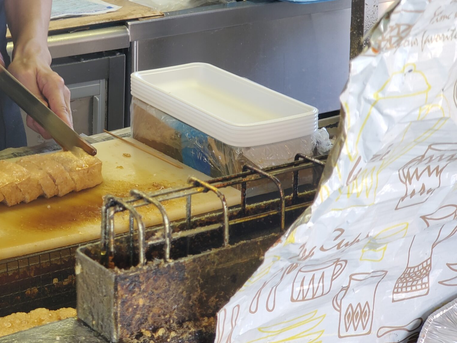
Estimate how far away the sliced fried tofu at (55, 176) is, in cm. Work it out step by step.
Opposite edges: (33, 155), (64, 195)
True size: about 5.5 cm
Apparent size = sqrt((64 - 33)^2 + (195 - 155)^2) = 51 px
Focal length: about 1710 px
Depth = focal length * true size / apparent size = 1710 * 5.5 / 51 = 184.4 cm
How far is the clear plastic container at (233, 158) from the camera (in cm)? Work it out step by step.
Opposite edges: (130, 115), (330, 149)
True size: about 22.2 cm
Apparent size = sqrt((330 - 130)^2 + (149 - 115)^2) = 203 px
Depth = focal length * true size / apparent size = 1710 * 22.2 / 203 = 187.0 cm
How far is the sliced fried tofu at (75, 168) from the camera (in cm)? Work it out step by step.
Opposite edges: (48, 155), (102, 180)
True size: about 6.6 cm
Apparent size = sqrt((102 - 48)^2 + (180 - 155)^2) = 60 px
Depth = focal length * true size / apparent size = 1710 * 6.6 / 60 = 188.1 cm
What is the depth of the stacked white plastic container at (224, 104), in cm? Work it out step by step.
Opposite edges: (137, 71), (297, 137)
True size: about 19.2 cm
Apparent size = sqrt((297 - 137)^2 + (137 - 71)^2) = 173 px
Depth = focal length * true size / apparent size = 1710 * 19.2 / 173 = 189.8 cm
